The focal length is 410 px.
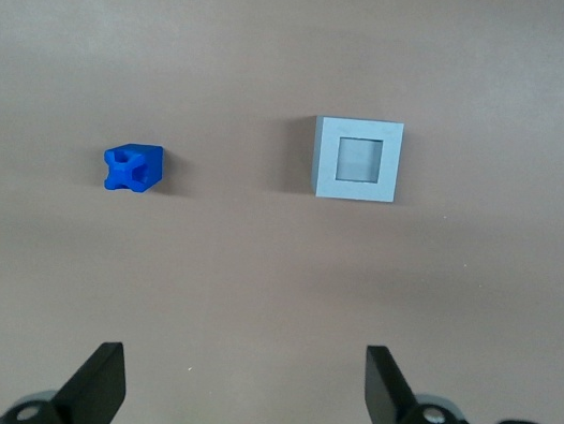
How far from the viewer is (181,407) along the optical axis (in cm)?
63.4

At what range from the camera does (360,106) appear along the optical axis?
527 millimetres

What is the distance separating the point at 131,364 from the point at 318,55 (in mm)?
510

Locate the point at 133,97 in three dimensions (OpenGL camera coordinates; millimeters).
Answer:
(-188, 146, -517)

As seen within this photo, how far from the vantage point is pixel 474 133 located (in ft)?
1.770

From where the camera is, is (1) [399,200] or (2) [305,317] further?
(2) [305,317]

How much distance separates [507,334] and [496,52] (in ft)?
1.315

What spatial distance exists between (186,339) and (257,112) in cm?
34.2

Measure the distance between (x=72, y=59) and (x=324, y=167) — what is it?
341 millimetres

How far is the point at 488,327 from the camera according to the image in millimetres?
611

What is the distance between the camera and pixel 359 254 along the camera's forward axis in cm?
57.8

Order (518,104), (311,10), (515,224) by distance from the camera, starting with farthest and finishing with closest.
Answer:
1. (515,224)
2. (518,104)
3. (311,10)

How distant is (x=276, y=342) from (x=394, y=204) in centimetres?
26.3

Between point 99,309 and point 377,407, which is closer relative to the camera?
point 377,407

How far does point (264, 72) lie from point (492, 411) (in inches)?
24.16

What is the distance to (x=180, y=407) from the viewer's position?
0.634m

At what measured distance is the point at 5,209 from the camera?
54.9cm

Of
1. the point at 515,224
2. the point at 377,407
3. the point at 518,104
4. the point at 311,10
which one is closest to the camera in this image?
the point at 377,407

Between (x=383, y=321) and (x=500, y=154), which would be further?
(x=383, y=321)

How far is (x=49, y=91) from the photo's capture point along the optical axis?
1.681 ft

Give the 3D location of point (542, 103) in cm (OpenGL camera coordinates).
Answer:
(33.8, 14.1, -53.2)

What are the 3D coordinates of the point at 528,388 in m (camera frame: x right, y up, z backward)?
(0.378, -0.270, -0.638)

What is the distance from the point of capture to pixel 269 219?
0.563 meters
